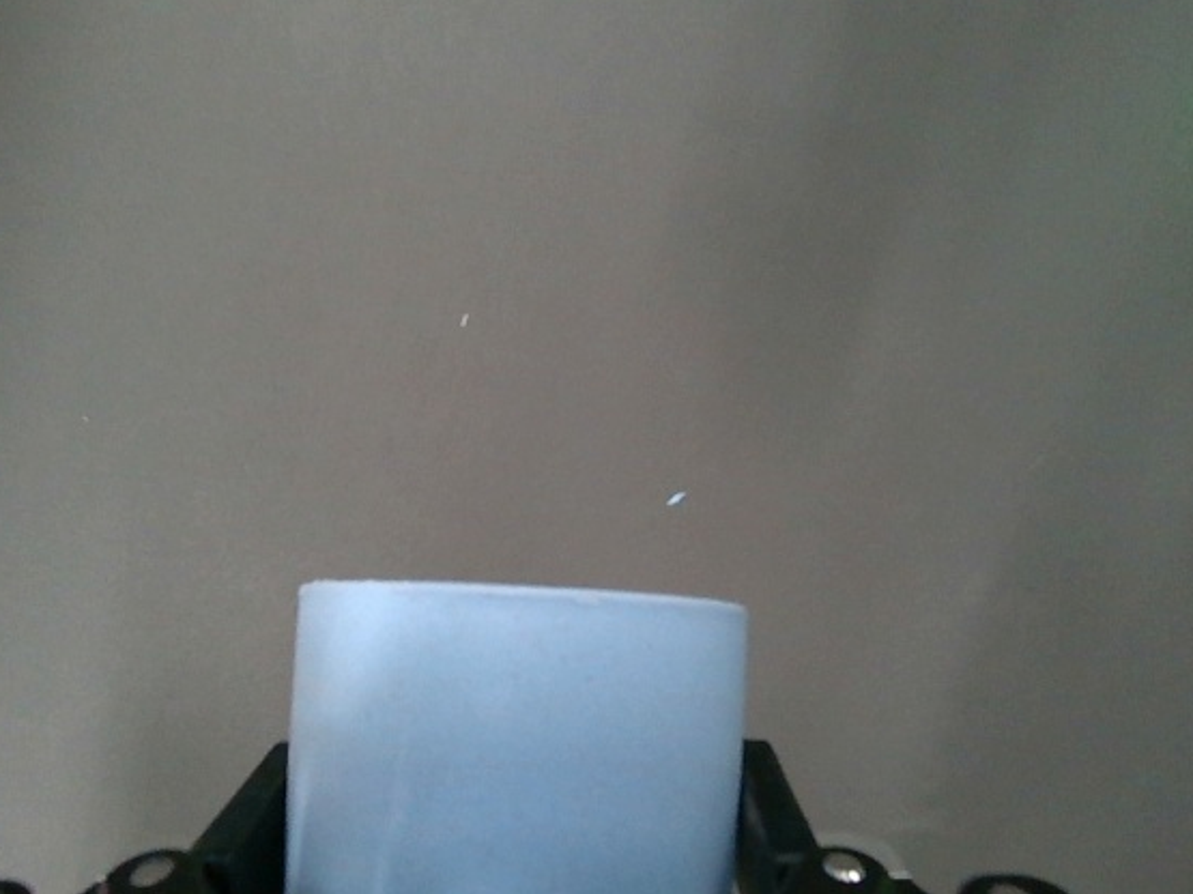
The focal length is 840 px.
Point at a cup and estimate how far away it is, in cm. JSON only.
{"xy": [514, 766], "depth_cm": 10.4}
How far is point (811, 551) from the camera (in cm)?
49.1
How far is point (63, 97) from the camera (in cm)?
41.6
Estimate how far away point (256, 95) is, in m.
0.42
